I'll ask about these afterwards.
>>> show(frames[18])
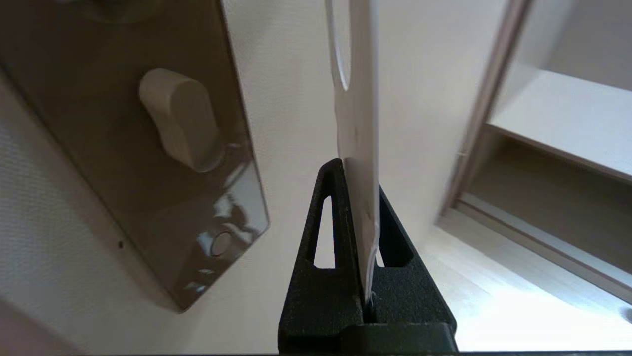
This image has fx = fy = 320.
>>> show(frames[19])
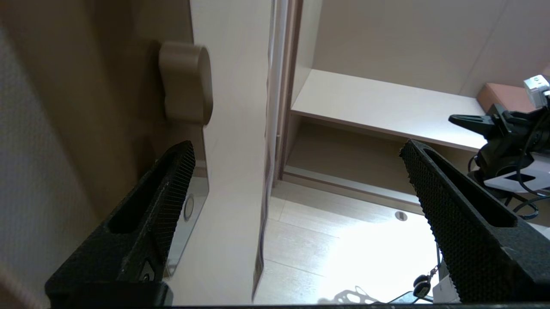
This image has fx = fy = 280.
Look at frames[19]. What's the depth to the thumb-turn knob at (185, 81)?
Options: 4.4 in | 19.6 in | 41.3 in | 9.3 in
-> 4.4 in
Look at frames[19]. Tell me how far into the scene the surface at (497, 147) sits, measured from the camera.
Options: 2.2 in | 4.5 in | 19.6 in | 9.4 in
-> 19.6 in
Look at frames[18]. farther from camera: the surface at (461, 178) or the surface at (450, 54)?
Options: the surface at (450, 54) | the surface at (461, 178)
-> the surface at (461, 178)
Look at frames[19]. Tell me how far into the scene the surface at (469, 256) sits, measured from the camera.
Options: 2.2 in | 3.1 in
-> 3.1 in
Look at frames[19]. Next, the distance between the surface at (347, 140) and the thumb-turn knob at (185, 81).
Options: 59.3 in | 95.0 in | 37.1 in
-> 59.3 in
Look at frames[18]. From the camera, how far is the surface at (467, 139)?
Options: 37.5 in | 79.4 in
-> 37.5 in
